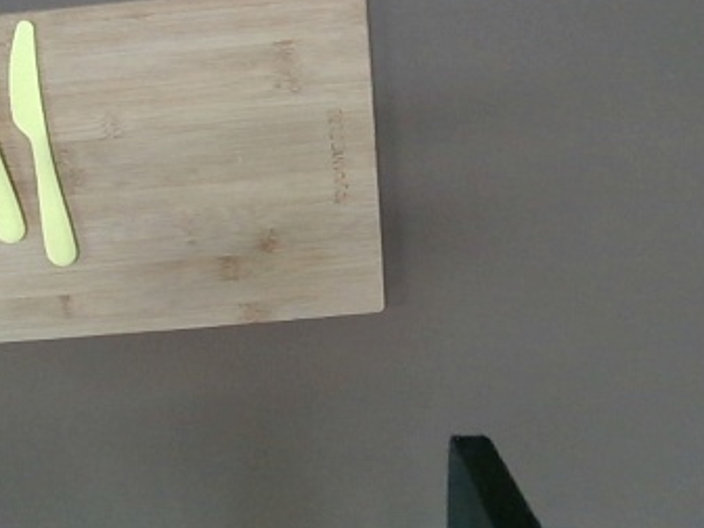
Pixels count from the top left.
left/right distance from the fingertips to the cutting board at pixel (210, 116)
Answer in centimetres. 2.6 cm left
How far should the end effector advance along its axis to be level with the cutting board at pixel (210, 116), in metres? 0.398 m
